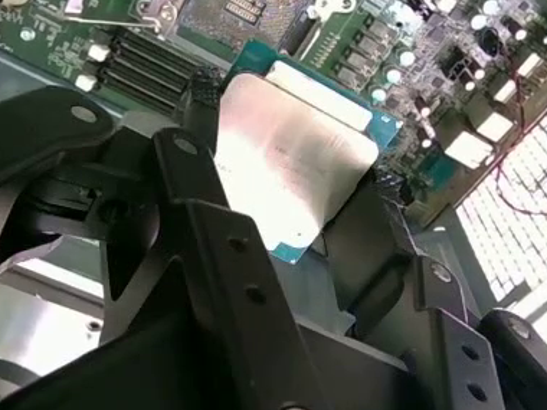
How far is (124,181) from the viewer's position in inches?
3.99

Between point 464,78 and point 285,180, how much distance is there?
0.216 meters

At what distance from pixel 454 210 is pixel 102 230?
280mm

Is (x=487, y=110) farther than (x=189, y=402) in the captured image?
Yes

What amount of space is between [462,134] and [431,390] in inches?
10.37

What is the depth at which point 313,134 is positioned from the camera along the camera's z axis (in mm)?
144

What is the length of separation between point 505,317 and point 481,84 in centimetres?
25.1

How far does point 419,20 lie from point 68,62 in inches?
7.84

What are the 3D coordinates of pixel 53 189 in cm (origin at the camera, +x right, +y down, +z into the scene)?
(-3.8, -0.3, 9.7)

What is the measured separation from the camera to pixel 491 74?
0.333 metres

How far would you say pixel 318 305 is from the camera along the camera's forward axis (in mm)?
309

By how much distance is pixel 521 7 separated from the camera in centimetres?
31.1

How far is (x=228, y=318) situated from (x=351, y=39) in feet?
0.901

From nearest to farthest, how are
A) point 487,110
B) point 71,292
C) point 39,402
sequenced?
point 39,402 < point 71,292 < point 487,110

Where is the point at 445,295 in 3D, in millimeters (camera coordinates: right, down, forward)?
(34, 18, 114)

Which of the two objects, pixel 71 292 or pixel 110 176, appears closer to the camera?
pixel 110 176

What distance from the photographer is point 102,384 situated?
0.210ft

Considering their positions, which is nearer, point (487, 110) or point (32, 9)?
point (32, 9)

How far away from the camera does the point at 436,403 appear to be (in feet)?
0.267

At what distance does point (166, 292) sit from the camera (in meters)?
0.089

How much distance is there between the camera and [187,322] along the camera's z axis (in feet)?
0.255

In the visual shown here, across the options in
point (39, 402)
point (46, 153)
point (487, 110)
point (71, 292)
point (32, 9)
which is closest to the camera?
point (39, 402)

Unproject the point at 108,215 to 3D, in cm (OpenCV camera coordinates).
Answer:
(-3.1, 0.2, 10.5)
